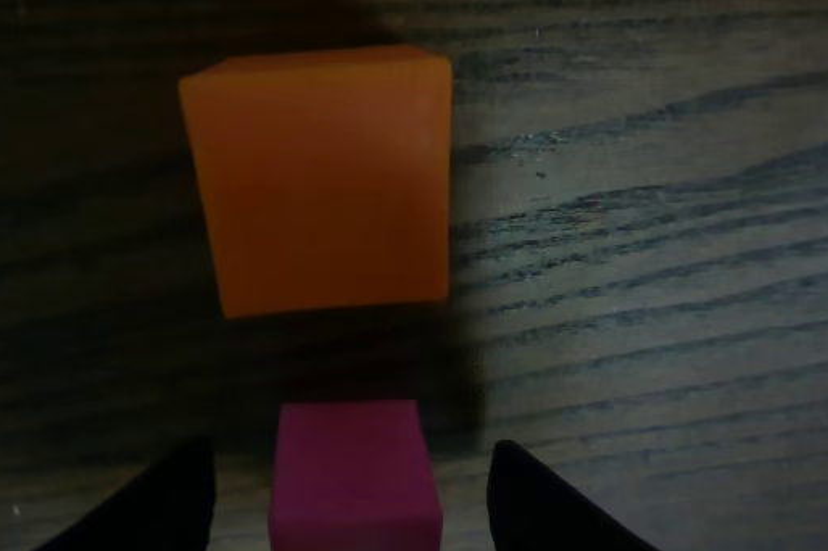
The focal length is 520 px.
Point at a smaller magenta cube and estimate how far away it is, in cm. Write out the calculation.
Location: (355, 480)
Edge pixels: (274, 484), (434, 484)
Span in the image = 434 - 274 = 160 px
True span ≈ 2.5 cm
Distance from the camera = focal length × true span / span in the image = 520 × 2.5 / 160 = 8.1 cm
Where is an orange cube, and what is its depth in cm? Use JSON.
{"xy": [321, 178], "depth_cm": 5.3}
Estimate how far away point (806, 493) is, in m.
0.115
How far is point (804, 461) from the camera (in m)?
0.111
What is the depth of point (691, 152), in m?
0.080
